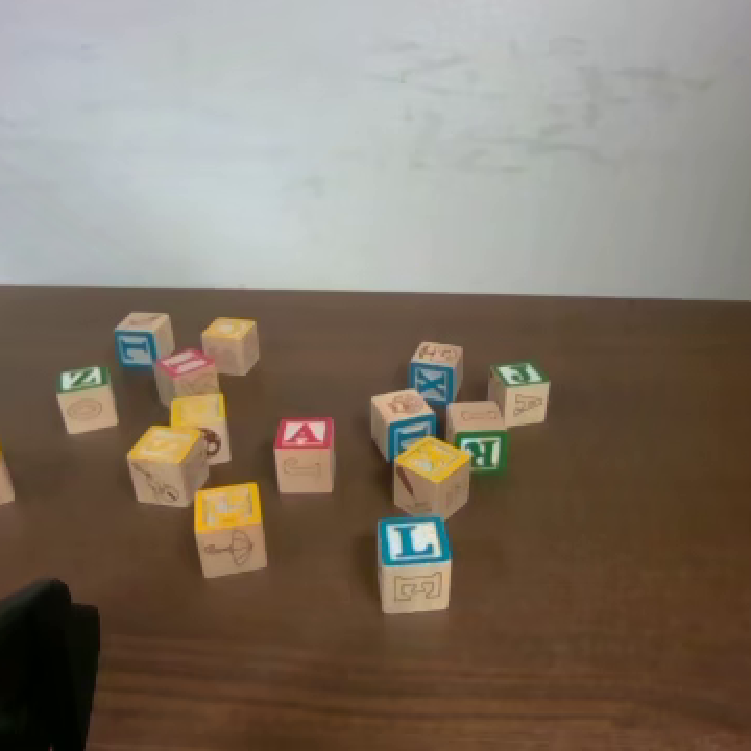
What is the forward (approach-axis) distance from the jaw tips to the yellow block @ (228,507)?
19.4 cm.
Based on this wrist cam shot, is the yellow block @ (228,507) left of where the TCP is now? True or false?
True.
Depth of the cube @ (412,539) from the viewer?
30.4 cm.
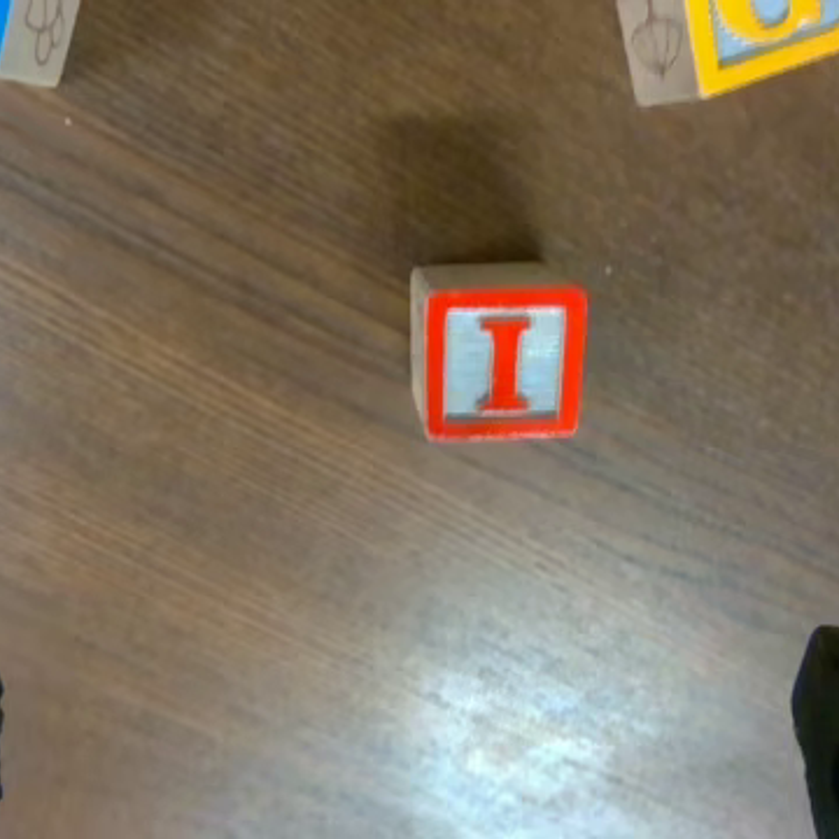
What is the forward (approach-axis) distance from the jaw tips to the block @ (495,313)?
6.4 cm.
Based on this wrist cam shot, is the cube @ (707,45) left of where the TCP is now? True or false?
False.
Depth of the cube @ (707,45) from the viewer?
12.6 cm.
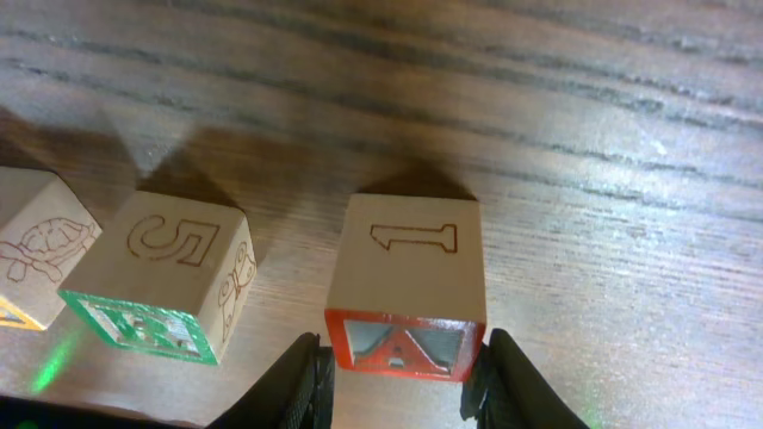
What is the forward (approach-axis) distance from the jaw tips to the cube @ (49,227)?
1.5 cm.
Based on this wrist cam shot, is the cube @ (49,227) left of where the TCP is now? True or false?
True.
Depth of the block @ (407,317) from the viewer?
7.5 cm.
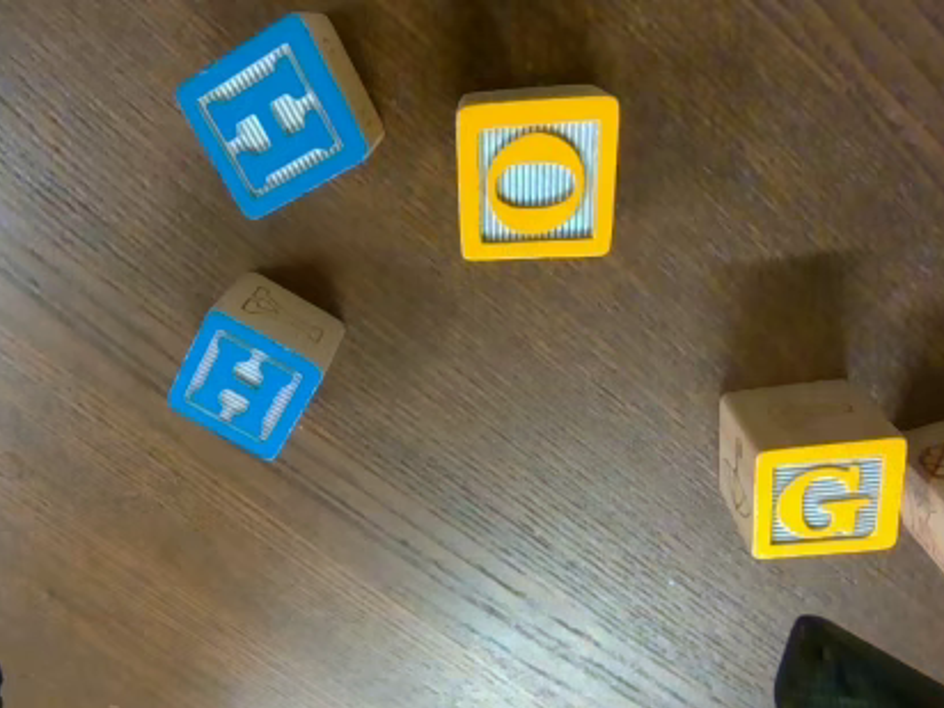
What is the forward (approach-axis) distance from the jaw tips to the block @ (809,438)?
7.5 cm.
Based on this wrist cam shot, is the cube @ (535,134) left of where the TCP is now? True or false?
False.
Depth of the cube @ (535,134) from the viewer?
14.0 cm.
